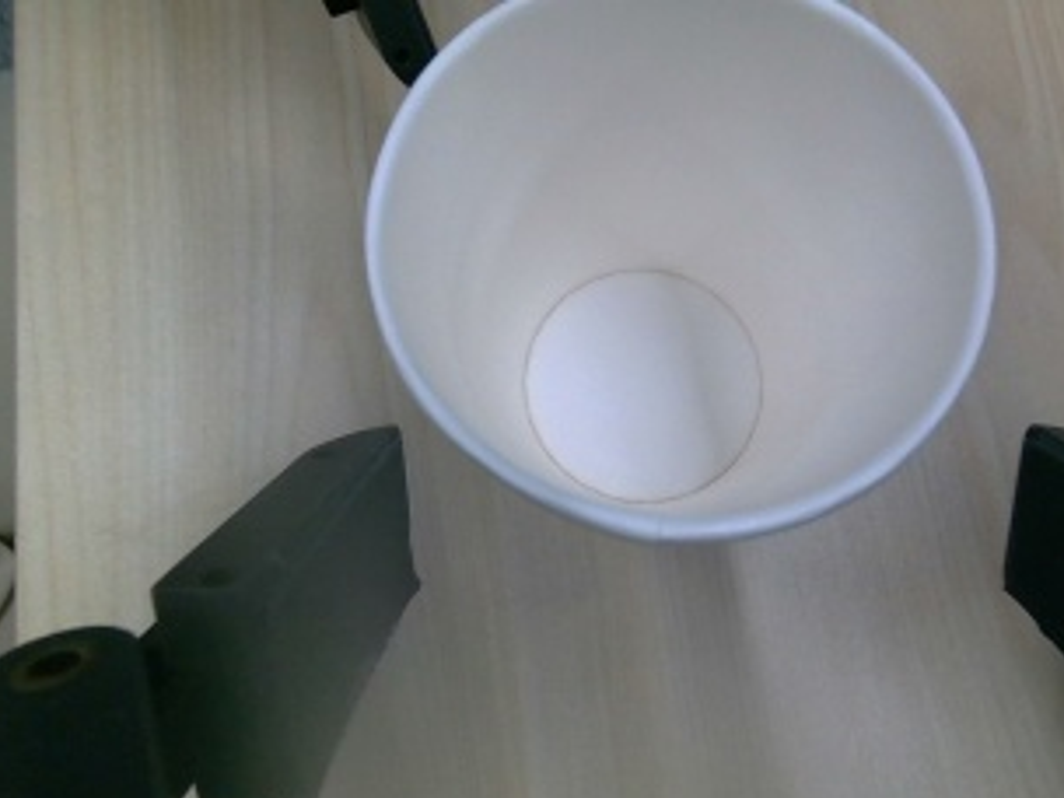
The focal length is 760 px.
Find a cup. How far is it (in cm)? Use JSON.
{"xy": [670, 264], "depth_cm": 18.0}
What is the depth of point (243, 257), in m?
0.186
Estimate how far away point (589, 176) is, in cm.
14.3
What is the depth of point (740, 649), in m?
0.175
